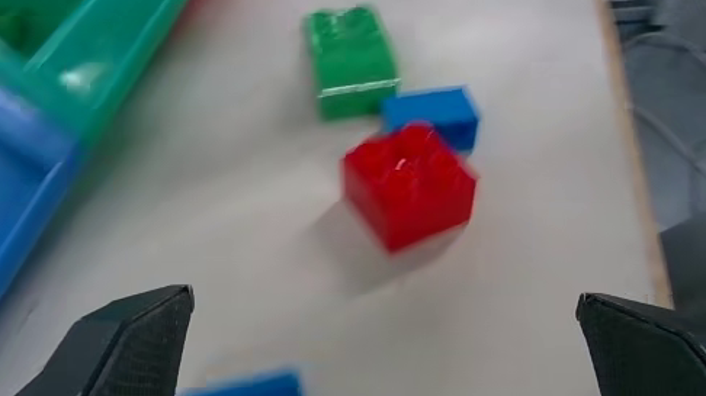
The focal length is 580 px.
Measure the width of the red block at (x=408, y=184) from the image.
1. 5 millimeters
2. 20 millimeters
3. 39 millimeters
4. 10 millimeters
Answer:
3
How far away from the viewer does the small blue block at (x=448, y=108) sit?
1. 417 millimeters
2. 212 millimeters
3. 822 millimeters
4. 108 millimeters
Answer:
2
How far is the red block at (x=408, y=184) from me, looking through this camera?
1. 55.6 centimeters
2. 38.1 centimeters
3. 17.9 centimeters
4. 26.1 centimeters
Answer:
3
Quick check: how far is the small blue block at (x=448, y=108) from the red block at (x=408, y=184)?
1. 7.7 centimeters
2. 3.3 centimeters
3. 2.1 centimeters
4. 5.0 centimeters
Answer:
4
